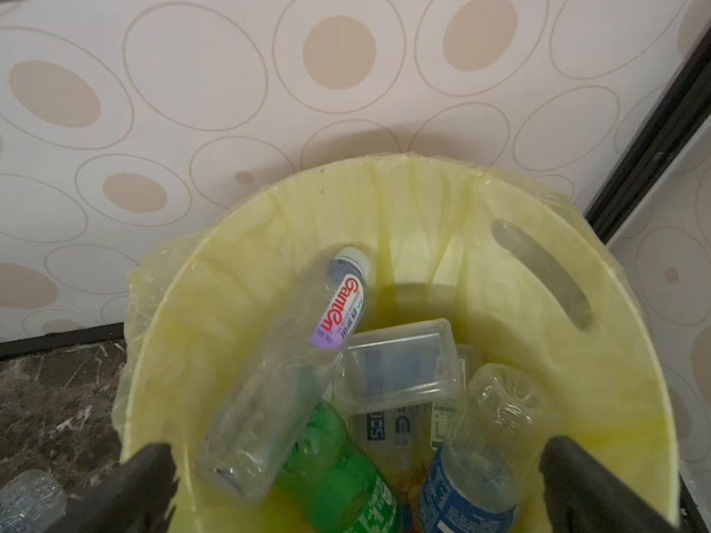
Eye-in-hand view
### If the arm carries something sideways from the blue-labelled bottle at 474,483 to the green bottle at 345,489, which direction does it move across the picture, right or left?
Left.

### If a scanner read the photo column by column starting from the right, which would it reach first: the green bottle at 345,489 or the blue-labelled bottle at 474,483?
The blue-labelled bottle.

